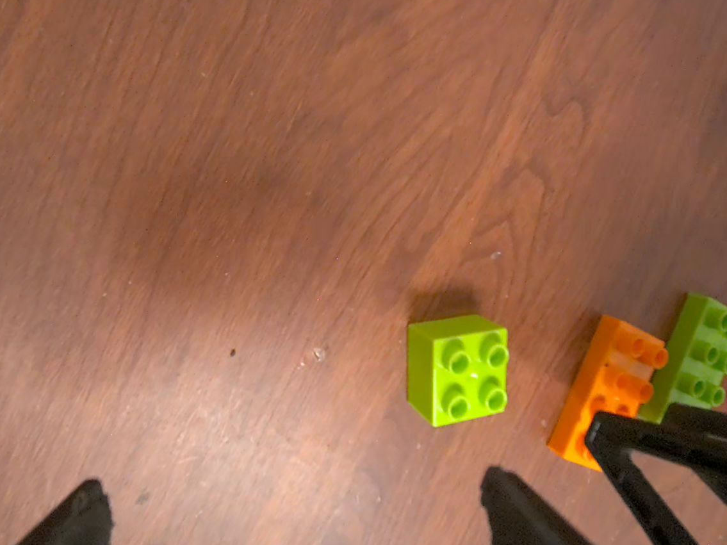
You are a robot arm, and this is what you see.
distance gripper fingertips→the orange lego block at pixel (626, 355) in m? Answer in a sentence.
From the fingertips, the distance to the orange lego block comes to 0.178 meters.
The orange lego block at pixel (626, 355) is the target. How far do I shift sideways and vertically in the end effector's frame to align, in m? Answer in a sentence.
It's 0.147 meters to the right and 0.041 meters down in the gripper's frame.
